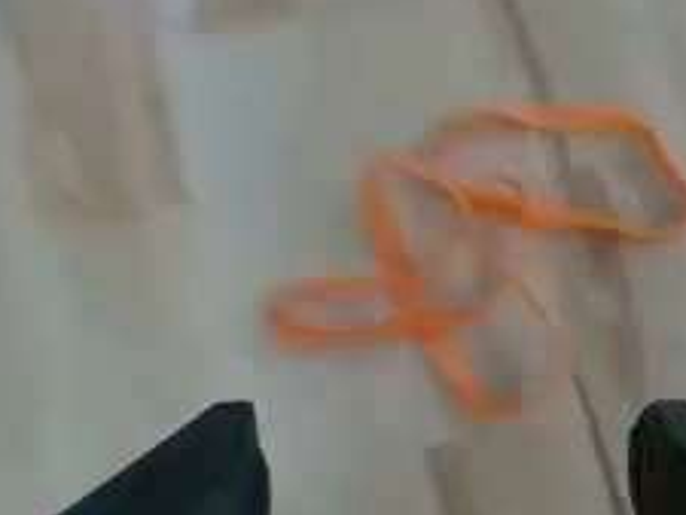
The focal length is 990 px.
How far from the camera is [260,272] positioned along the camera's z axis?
271mm

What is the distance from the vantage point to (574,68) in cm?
28.2

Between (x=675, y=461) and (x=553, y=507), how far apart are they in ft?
0.565

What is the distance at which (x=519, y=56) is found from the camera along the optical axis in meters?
0.283

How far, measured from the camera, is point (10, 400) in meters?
0.265

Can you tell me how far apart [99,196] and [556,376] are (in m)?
0.134

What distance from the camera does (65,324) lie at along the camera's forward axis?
26.9 cm

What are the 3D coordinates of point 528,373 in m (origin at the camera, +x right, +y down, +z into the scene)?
(0.050, 0.031, 0.263)

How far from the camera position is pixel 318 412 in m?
0.262

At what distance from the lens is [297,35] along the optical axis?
0.286 m

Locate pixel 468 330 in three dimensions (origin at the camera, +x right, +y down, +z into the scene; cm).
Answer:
(3.4, 2.0, 26.6)

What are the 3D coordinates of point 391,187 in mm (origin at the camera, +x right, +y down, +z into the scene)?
(14, -19, 275)

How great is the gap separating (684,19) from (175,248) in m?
0.159

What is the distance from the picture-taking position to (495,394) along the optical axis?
0.860 ft

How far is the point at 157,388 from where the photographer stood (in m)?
0.264

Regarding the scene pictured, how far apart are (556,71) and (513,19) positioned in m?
0.020

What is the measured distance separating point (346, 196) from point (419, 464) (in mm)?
75
